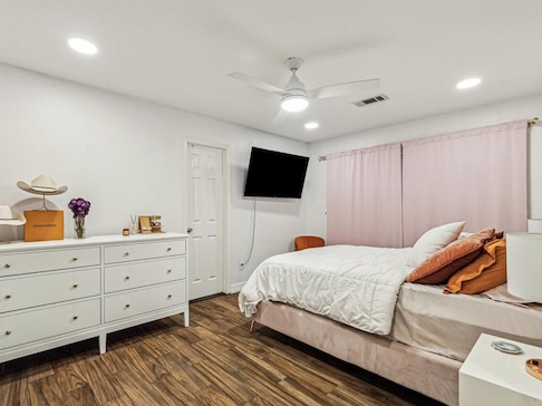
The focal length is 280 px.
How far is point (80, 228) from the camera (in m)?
2.619
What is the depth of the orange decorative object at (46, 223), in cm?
239.3
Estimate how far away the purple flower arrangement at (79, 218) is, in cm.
260.7
